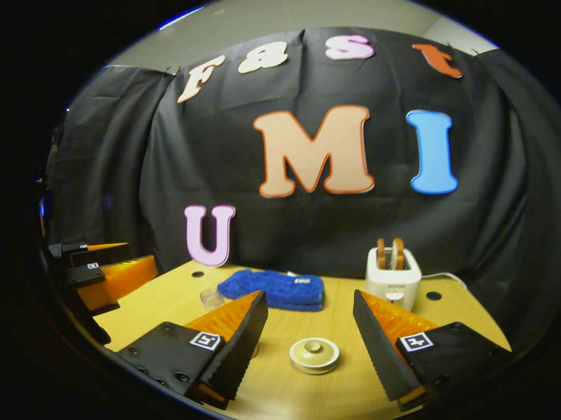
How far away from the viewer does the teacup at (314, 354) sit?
Maybe 0.238 meters.
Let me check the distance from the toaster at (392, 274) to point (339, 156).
Close to 0.402 meters.
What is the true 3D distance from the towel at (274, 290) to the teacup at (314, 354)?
Around 0.286 meters.
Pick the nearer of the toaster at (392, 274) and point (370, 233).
The toaster at (392, 274) is the nearer one.
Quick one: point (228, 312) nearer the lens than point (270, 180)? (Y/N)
Y
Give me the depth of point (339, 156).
About 0.524 meters.
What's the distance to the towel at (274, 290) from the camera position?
I'd estimate 0.514 meters.
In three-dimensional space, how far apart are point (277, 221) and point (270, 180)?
I get 0.164 meters.
